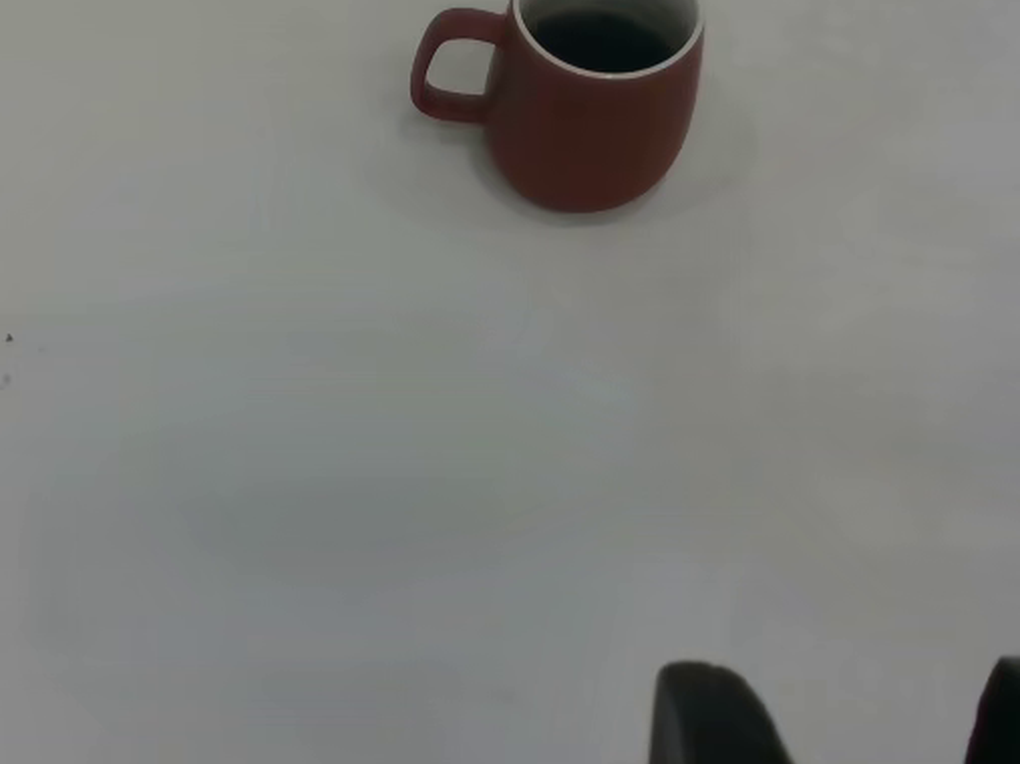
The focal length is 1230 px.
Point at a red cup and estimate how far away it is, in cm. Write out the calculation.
Pixel: (584, 141)
Endpoints: (411, 91), (695, 91)
Apparent size = 695 − 411 = 284 px
Physical size ≈ 13.2 cm
Distance = focal length × physical size / apparent size = 1230 × 13.2 / 284 = 57.2 cm
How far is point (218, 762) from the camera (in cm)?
46.8
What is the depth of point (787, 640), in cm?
48.8
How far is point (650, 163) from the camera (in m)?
0.548
